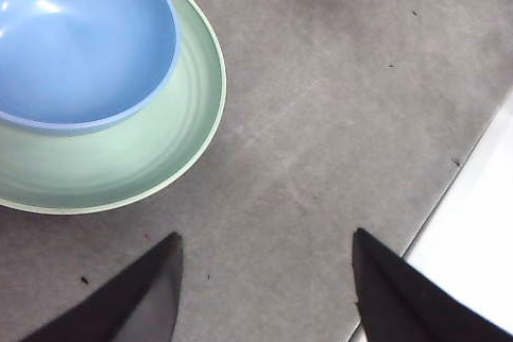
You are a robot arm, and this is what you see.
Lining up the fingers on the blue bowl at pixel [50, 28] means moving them fourteen centimetres left and two centimetres up.
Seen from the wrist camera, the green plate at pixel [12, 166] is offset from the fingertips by fifteen centimetres left.
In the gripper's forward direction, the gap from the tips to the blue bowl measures twenty-one centimetres.
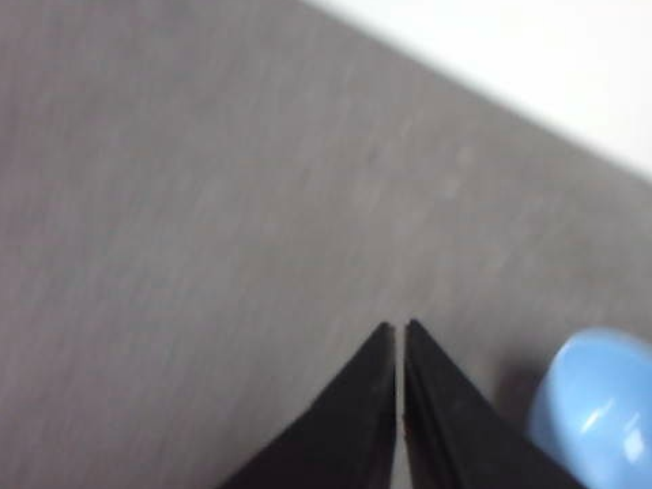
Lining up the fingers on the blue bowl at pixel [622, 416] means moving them thirteen centimetres right and eighteen centimetres down.
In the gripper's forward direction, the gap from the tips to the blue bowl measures nineteen centimetres.
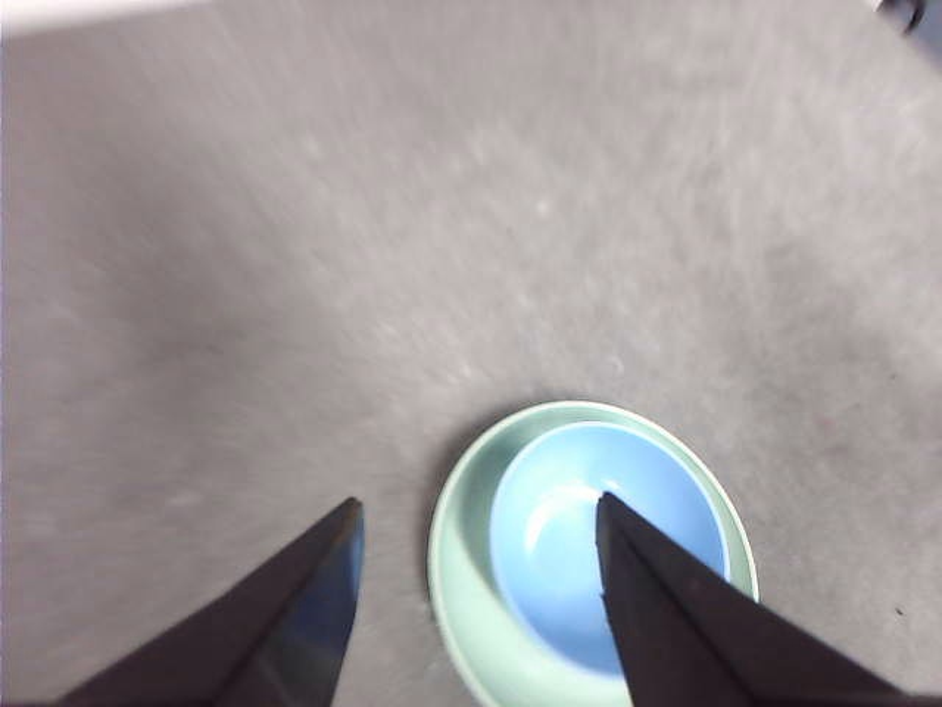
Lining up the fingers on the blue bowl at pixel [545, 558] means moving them four centimetres right and nineteen centimetres down.
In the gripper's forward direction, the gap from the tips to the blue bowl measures twenty-three centimetres.
